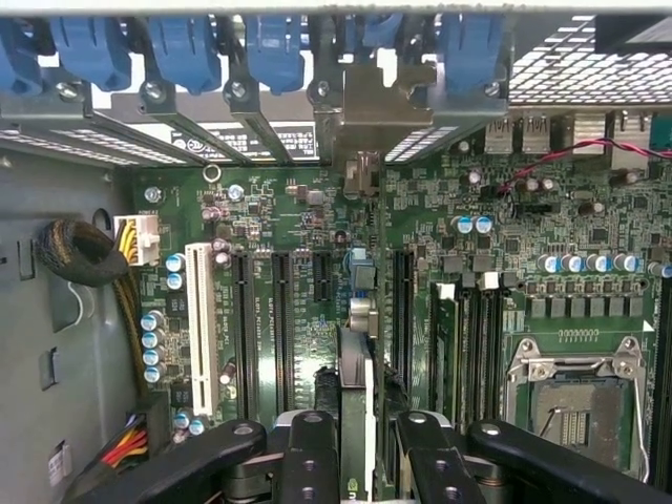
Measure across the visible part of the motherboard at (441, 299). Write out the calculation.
True size ≈ 27.5 cm
Edge pixels: (140, 270), (658, 320)
Size in the image = √((658 − 140)² + (320 − 270)²) = 520 px
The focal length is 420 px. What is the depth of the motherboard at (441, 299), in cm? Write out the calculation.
Depth = focal length × true size / size in the image = 420 × 27.5 / 520 = 22.2 cm
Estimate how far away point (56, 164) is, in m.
0.160
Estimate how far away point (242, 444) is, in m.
0.090
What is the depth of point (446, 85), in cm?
9.7
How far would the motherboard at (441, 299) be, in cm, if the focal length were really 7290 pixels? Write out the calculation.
Depth = focal length × true size / size in the image = 7290 × 27.5 / 520 = 385.5 cm
